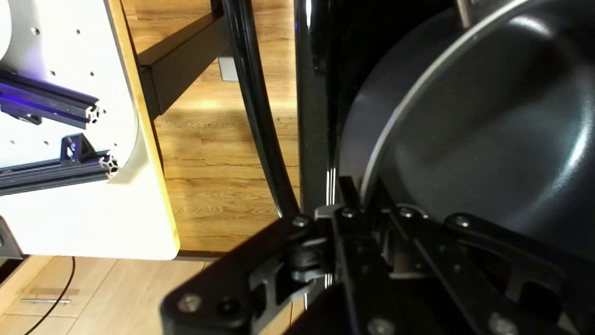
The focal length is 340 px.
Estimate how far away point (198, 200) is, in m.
1.48
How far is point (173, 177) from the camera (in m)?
1.41
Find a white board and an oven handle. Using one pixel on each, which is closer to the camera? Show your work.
White board: at (93, 219), depth ≈ 45.5 cm
Oven handle: at (258, 97), depth ≈ 31.7 cm
Depths: 31.7 < 45.5
Closer to the camera: oven handle
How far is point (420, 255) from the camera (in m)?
0.10
